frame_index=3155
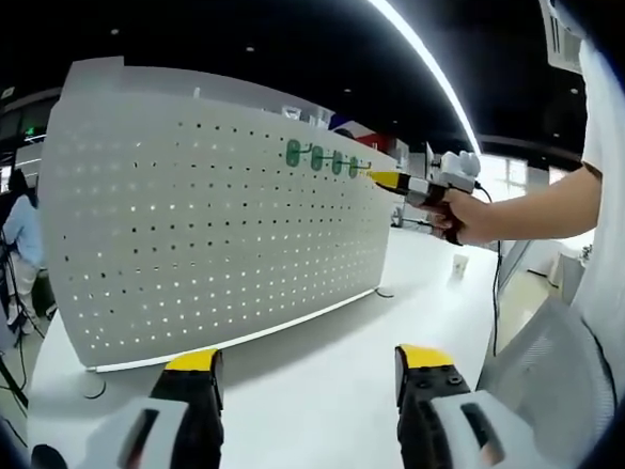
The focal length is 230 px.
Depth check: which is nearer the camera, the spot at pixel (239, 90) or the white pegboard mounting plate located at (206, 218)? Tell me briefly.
The white pegboard mounting plate located at (206, 218), by the look of it.

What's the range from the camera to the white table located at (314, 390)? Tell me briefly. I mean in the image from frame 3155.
Its depth is about 10.1 inches.

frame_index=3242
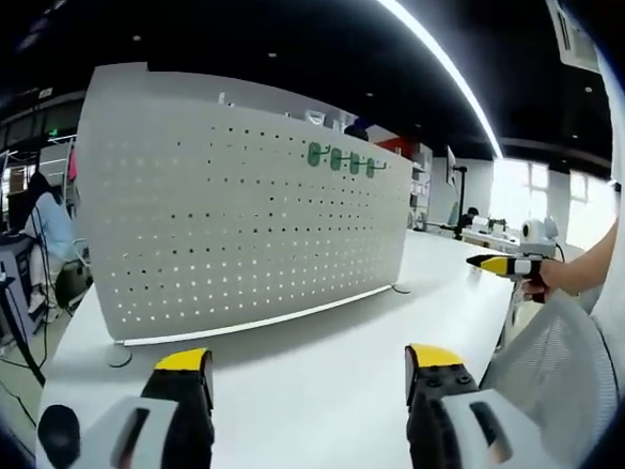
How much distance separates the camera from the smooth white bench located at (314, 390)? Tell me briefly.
It's about 9.7 inches away.

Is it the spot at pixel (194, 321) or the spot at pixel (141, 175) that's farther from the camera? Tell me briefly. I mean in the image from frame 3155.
The spot at pixel (194, 321) is the more distant one.

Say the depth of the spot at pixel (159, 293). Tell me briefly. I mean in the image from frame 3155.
That's 9.5 inches.

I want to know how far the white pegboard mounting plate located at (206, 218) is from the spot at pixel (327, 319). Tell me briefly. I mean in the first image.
I'd say 12.6 inches.

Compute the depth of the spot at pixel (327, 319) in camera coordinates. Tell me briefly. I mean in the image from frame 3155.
It's roughly 17.9 inches from the lens.

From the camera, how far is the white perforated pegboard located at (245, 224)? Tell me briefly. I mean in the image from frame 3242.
13.4 inches or so.

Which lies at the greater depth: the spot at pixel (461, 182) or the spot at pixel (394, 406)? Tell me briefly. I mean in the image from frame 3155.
That would be the spot at pixel (461, 182).

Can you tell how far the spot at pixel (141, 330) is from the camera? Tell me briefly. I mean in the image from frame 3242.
10.2 inches or so.

